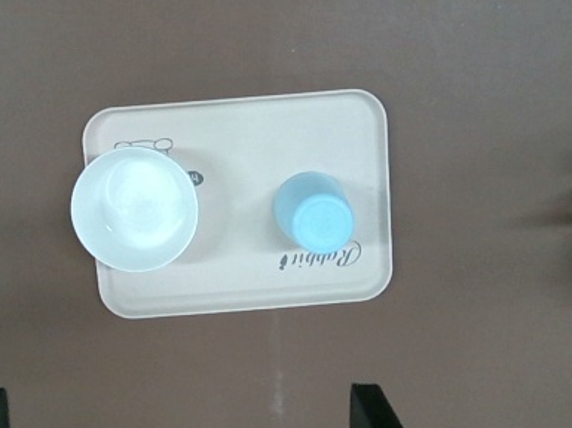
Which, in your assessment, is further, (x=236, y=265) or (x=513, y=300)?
(x=513, y=300)

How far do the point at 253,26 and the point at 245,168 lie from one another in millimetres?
142

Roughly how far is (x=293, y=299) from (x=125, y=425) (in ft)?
0.758

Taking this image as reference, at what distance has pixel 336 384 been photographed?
64.5 cm

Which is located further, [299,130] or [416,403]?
[416,403]

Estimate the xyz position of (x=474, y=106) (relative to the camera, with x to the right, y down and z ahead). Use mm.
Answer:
(190, -110, 604)

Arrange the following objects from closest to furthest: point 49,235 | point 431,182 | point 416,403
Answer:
point 49,235
point 431,182
point 416,403

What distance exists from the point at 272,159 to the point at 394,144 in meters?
0.126

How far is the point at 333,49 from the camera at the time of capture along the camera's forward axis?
1.887 ft

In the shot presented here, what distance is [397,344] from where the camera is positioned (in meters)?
0.644

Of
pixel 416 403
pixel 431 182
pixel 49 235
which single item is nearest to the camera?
pixel 49 235

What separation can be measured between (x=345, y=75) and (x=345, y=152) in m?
0.078

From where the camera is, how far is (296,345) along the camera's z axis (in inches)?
24.84

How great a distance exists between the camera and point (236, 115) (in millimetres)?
575

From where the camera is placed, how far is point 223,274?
1.982ft

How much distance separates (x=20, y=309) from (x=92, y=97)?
0.238m

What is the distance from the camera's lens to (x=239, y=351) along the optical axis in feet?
2.051

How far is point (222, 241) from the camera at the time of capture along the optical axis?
59.8 centimetres

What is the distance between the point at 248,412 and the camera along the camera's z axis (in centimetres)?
63.9

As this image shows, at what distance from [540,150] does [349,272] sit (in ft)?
0.762

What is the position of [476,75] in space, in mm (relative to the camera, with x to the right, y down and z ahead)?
(191, -141, 598)

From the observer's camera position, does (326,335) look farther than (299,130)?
Yes

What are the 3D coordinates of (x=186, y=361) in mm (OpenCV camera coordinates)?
(-107, 159, 620)
